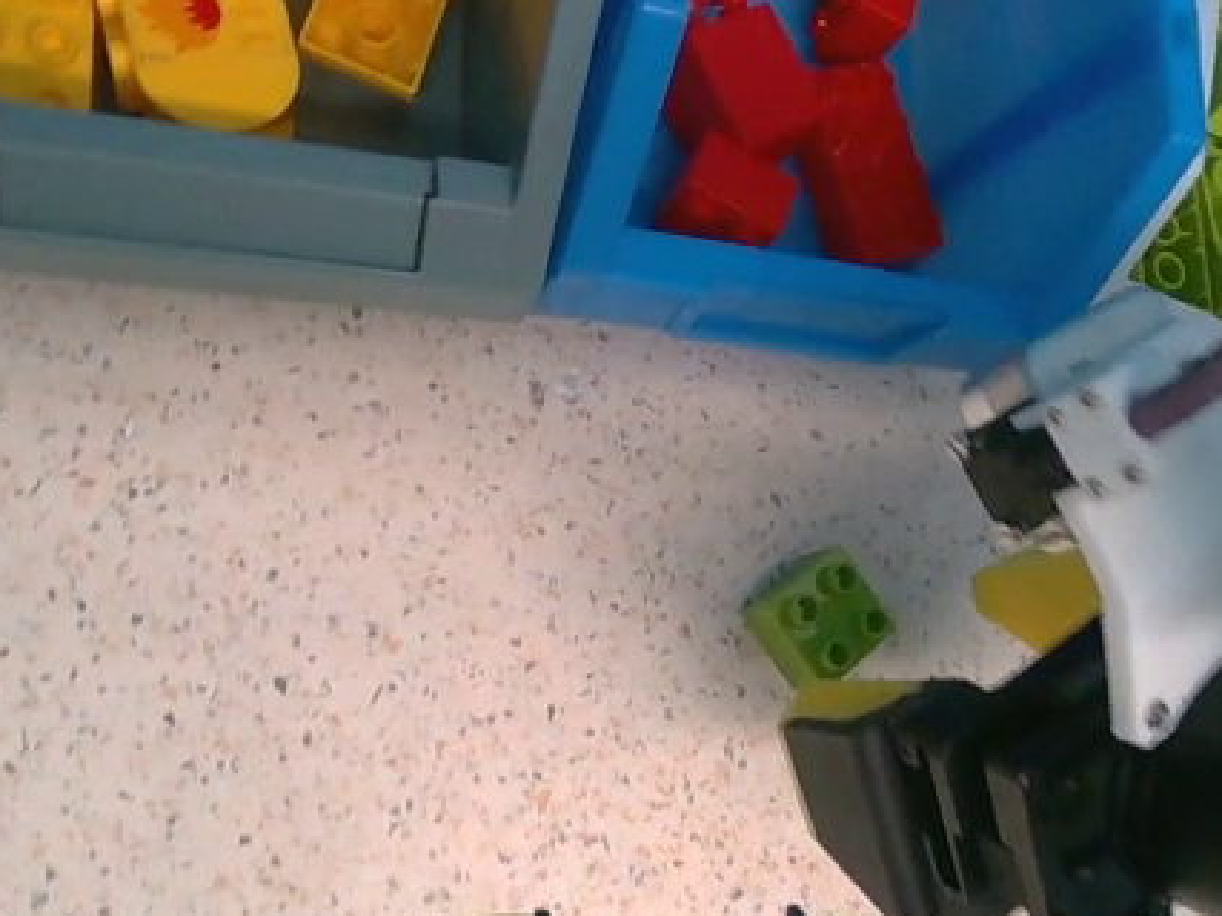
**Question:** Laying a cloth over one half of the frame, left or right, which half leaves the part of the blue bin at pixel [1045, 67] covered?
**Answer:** Right.

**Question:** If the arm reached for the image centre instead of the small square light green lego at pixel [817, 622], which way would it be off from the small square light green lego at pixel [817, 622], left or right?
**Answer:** Left.

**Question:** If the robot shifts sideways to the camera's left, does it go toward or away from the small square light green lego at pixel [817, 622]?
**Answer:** Away from.

